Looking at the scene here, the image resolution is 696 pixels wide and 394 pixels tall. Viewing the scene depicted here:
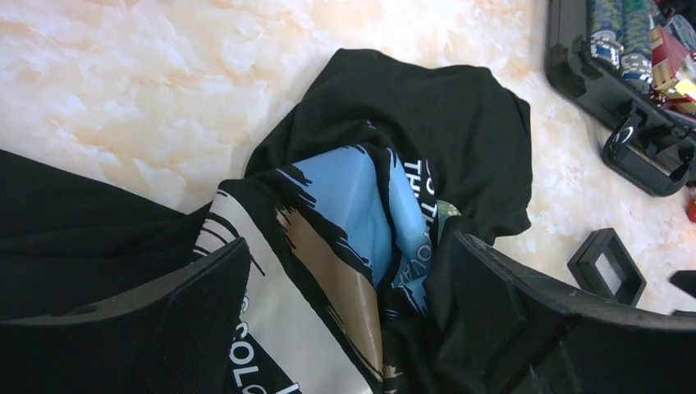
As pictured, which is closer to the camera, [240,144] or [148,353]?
[148,353]

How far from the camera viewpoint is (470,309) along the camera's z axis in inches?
5.05

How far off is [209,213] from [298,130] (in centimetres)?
7.6

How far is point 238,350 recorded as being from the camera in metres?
0.18

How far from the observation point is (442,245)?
0.22 metres

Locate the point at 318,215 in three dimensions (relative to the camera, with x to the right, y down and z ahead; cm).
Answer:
(-1.9, 1.0, 19.4)

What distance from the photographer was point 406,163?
234mm

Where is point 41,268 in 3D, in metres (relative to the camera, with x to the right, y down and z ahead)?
(-0.151, 0.034, 0.169)

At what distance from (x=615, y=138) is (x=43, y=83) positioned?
1.718 feet

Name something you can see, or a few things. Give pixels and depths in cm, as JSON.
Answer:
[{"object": "brooch", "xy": [445, 212], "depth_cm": 24.6}]

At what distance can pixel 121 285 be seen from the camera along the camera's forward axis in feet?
0.58

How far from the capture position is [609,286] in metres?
0.36

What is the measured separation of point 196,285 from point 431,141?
212 millimetres

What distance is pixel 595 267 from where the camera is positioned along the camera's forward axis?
33.2 cm

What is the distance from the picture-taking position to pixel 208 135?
227 millimetres

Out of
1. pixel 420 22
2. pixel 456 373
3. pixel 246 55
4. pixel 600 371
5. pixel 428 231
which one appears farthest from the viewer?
pixel 420 22

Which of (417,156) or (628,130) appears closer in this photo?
(417,156)

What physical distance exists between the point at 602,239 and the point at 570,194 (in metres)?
0.06
